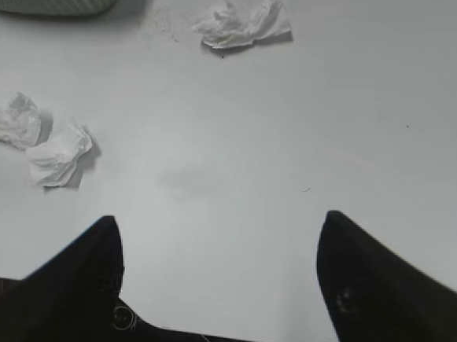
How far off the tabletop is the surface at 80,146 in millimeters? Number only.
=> 18
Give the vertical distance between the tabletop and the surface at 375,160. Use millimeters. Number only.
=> 0
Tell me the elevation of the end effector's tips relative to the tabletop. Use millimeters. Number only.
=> 251
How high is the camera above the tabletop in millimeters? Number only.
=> 374
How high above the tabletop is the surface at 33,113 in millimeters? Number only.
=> 22
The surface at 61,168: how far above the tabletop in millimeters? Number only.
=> 16
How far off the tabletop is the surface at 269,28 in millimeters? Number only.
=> 16
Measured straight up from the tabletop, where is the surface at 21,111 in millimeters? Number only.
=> 26
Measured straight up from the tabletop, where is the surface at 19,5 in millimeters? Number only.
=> 34
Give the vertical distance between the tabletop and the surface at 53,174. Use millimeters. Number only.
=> 17
